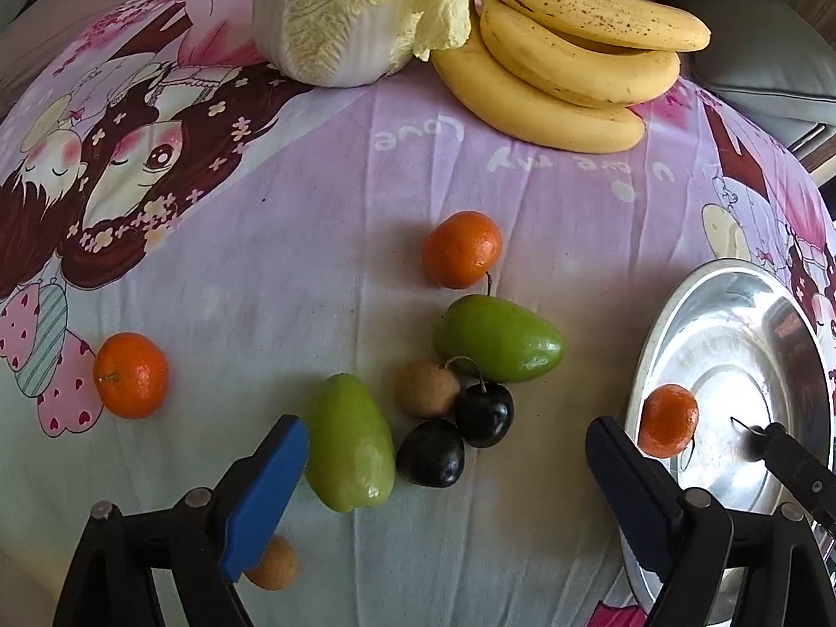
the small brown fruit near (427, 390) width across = 25 mm.
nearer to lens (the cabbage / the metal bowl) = The cabbage.
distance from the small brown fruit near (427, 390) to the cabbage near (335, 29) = 181 mm.
